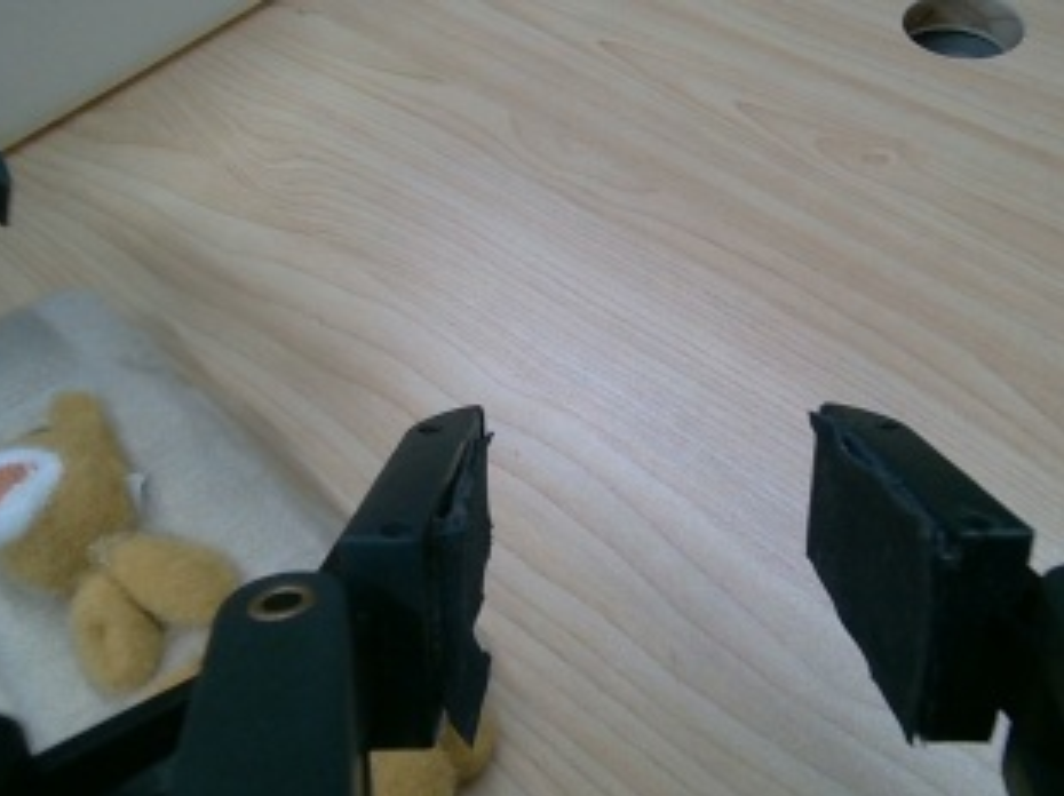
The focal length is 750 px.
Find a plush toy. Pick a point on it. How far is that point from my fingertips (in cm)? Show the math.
Where the fingertips would meet: pixel (648, 454), depth ≈ 11.2 cm
Plush toy: pixel (53, 492), depth ≈ 16.6 cm
Forward = object depth - fingertip depth = 16.6 - 11.2 = 5.4 cm
Right of the fingertips ≈ -12.9 cm
Down from the fingertips ≈ 1.2 cm
Total distance = √(forward² + right² + down²) = √(5.4² + (-12.9)² + 1.2²) = 14.0 cm
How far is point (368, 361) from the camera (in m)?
0.250
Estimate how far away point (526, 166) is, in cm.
29.6
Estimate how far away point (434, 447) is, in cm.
9.3
